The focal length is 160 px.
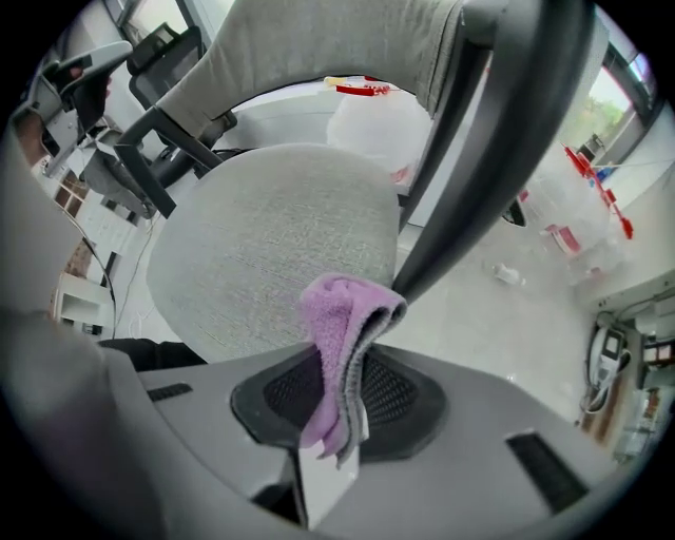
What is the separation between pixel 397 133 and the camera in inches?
14.22

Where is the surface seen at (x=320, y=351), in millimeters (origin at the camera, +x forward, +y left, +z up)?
(89, 14, -52)

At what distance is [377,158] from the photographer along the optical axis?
421mm

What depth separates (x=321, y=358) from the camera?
0.292 ft

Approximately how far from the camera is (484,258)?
0.624 m

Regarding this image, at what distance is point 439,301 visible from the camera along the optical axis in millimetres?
594

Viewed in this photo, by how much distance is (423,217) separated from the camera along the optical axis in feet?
2.125

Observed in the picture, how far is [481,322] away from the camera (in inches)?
21.93

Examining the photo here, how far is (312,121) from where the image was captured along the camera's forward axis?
665mm

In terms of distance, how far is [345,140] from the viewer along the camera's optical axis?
0.390 meters

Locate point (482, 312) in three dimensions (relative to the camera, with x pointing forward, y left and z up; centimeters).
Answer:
(56.6, -63.3, -20.9)

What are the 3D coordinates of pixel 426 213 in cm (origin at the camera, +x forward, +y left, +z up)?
(62.7, -36.6, 23.1)
